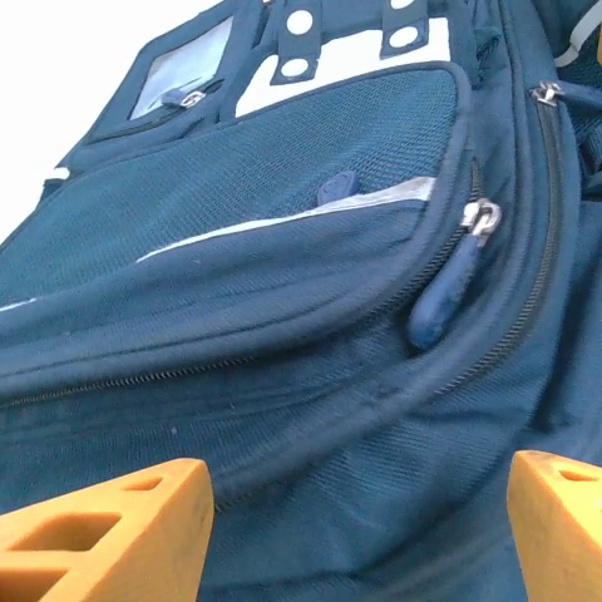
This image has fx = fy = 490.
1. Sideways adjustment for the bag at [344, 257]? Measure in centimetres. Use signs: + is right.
-0.3
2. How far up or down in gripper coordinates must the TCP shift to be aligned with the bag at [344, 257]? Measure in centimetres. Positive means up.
2.5
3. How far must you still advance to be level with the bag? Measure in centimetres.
5.1
